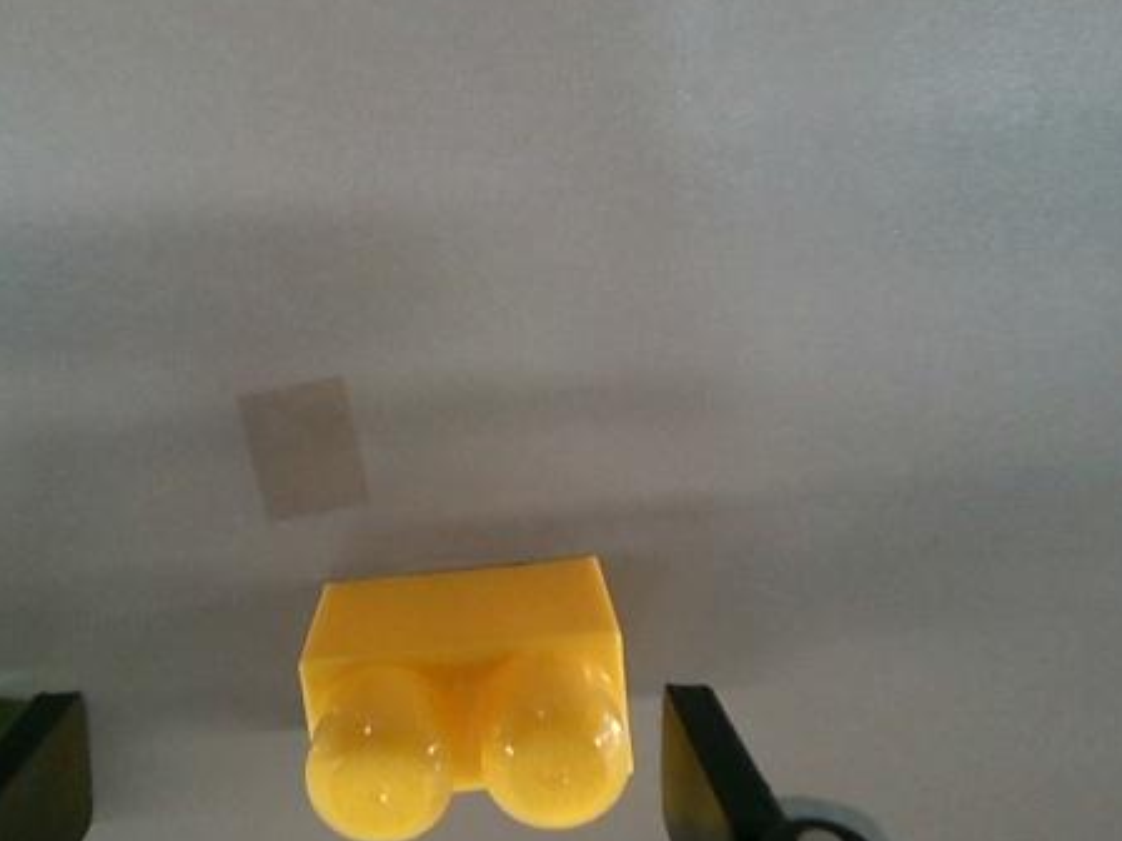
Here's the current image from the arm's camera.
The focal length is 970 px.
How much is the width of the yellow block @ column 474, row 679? 62 millimeters
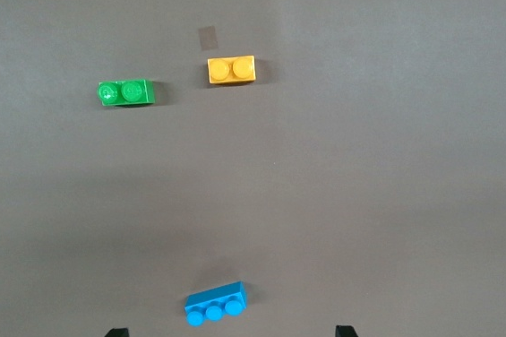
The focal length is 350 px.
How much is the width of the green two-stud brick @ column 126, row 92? 31 millimeters
